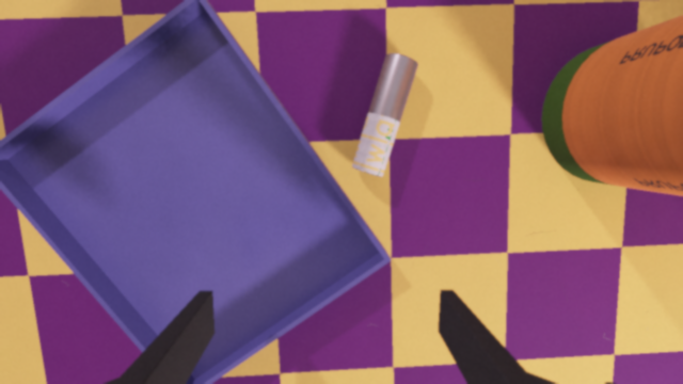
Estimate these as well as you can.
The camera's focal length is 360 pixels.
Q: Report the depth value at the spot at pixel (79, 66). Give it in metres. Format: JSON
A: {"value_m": 0.155}
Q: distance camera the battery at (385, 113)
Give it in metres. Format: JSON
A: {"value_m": 0.148}
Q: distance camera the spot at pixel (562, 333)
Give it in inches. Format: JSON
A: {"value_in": 7.1}
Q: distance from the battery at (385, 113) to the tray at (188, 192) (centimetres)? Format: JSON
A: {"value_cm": 9.4}
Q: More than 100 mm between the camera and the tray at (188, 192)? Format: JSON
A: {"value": true}
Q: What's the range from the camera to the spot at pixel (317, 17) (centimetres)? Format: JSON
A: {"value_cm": 15.6}
